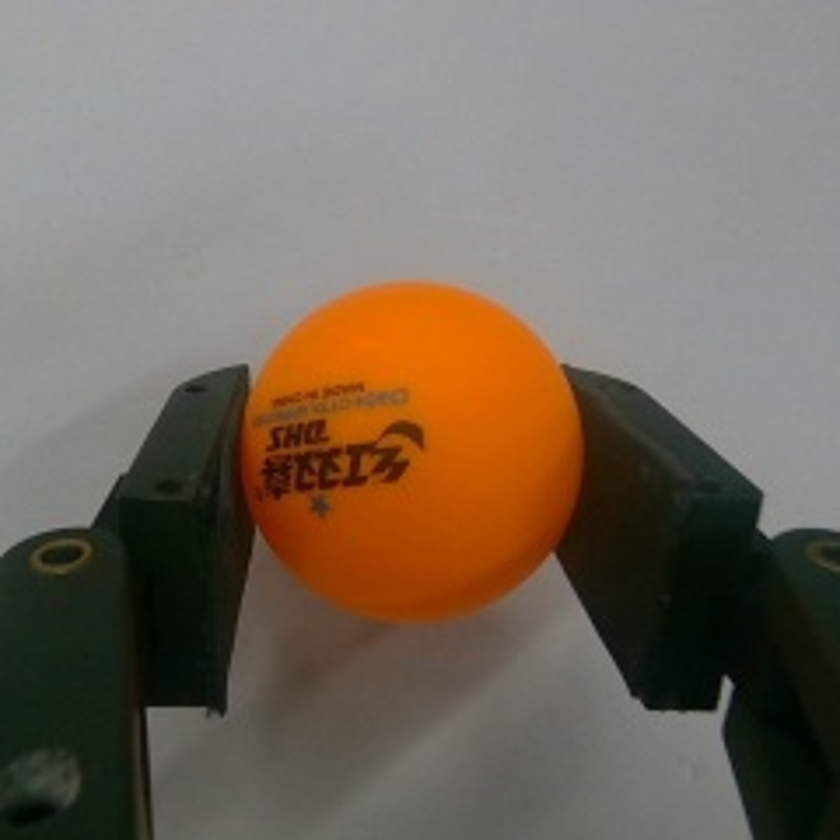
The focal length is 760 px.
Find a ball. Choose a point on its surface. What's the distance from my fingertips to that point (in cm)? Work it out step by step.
Where the fingertips would meet: pixel (391, 463), depth ≈ 11.2 cm
Ball: pixel (411, 442), depth ≈ 7.9 cm
Forward = object depth - fingertip depth = 7.9 - 11.2 = -3.3 cm
Right of the fingertips ≈ -0.1 cm
Down from the fingertips ≈ -0.4 cm
Distance = √(forward² + right² + down²) = √((-3.3)² + (-0.1)² + (-0.4)²) = 3.3 cm
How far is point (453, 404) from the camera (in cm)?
8.1
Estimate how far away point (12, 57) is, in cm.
17.0
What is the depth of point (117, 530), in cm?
7.8
